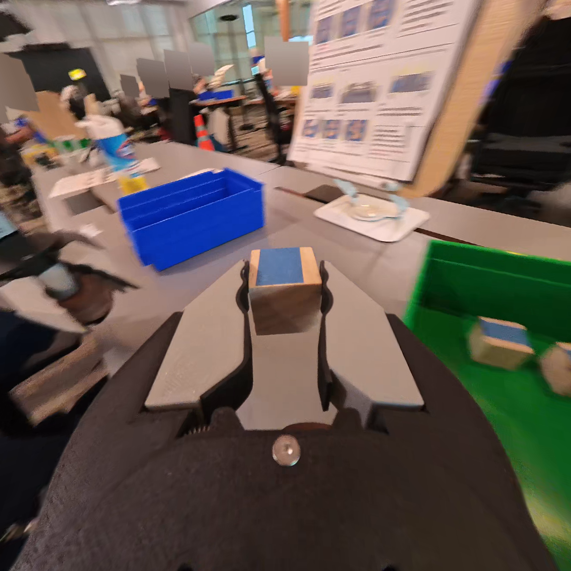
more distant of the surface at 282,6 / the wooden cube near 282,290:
surface at 282,6
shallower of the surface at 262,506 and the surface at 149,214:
surface at 262,506
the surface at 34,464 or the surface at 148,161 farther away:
surface at 148,161
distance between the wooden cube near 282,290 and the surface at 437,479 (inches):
3.6
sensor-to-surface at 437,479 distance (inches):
1.8
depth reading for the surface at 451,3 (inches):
11.6
